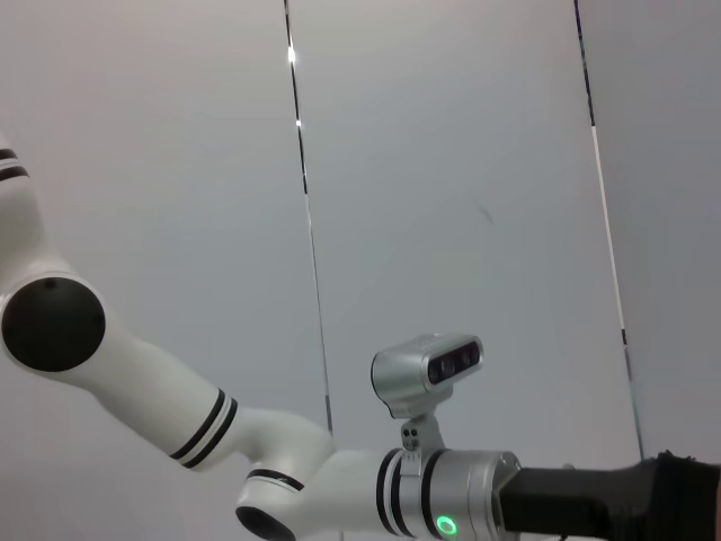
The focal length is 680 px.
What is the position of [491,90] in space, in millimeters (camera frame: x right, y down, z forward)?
(168, -246, 928)

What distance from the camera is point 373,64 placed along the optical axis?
909 millimetres

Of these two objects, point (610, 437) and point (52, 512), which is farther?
point (610, 437)

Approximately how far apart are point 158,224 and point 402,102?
35.4 centimetres

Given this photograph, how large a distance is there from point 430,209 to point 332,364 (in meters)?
0.24

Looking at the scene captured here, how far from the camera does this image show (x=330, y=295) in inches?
33.93

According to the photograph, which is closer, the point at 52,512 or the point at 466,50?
the point at 52,512

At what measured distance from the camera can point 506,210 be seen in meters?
0.91

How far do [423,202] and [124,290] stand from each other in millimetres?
388

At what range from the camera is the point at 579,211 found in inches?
36.37

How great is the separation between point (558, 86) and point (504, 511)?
0.69 m

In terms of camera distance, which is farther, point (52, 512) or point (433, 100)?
point (433, 100)

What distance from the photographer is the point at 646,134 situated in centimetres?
82.9

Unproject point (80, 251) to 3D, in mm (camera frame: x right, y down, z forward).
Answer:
(-342, -24, 818)

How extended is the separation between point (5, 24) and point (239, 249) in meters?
0.39

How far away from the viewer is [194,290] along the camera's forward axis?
0.83 meters

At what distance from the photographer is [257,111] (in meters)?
0.88

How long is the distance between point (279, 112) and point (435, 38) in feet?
0.77

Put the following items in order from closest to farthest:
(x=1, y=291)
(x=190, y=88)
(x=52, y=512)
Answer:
(x=1, y=291)
(x=52, y=512)
(x=190, y=88)

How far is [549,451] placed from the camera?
2.894 ft

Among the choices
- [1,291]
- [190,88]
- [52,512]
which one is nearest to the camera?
[1,291]

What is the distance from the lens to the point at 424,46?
3.026 ft

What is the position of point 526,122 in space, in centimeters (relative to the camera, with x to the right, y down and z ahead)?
(21.5, -20.4, 93.0)
